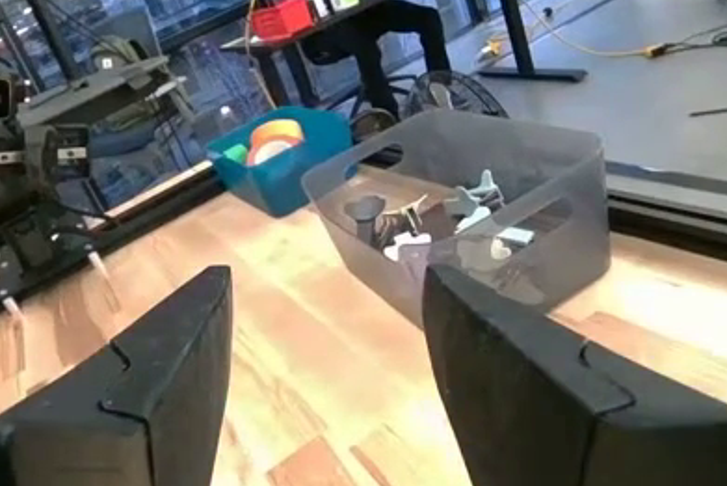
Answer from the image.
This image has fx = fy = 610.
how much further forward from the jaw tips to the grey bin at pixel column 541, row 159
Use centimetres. 31.7
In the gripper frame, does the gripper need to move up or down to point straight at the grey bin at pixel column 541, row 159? down
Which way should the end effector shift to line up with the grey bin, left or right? right
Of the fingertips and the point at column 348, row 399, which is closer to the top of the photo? the fingertips
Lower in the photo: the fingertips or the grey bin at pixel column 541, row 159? the fingertips
